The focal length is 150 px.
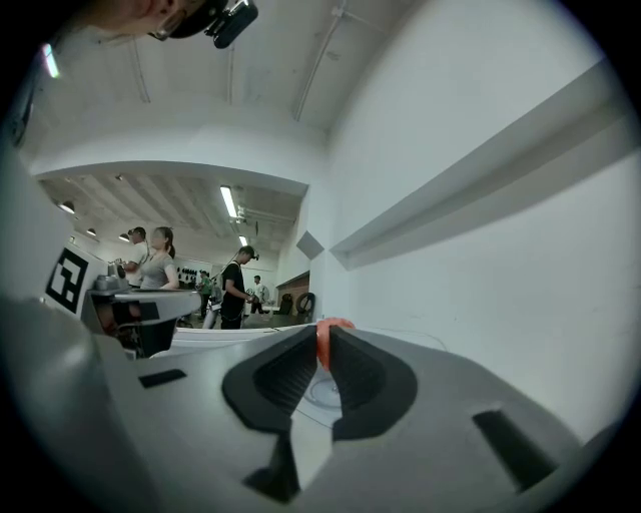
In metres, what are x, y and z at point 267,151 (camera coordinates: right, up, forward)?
(-0.531, 0.994, 1.287)

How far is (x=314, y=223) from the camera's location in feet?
3.85

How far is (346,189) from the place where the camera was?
98.6 cm

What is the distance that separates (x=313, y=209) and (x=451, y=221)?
0.95 m

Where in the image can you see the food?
(325, 331)

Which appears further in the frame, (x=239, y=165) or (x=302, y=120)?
(x=302, y=120)

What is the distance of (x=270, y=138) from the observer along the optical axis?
1.33m

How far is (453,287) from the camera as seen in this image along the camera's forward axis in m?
0.42

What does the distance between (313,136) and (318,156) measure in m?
0.34

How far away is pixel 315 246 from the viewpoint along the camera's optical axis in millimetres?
1222

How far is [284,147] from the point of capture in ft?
4.48

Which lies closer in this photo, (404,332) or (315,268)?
(404,332)

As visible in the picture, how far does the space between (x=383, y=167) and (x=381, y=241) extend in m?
0.40

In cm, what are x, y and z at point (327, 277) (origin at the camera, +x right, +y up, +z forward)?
(4.0, -18.3, 109.8)

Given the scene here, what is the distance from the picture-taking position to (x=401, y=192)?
0.52 m

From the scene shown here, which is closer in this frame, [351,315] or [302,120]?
[351,315]

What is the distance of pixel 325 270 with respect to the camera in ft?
3.63

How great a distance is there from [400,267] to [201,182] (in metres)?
4.30
